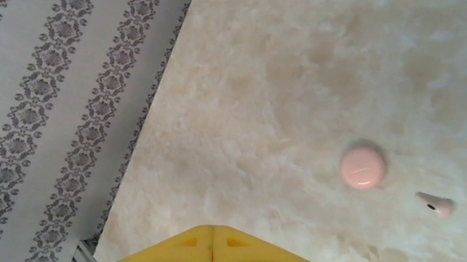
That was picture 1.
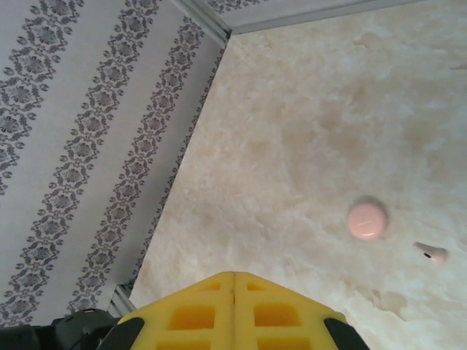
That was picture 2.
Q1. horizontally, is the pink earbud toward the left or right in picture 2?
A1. right

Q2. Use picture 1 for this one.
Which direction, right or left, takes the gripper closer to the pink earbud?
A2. right

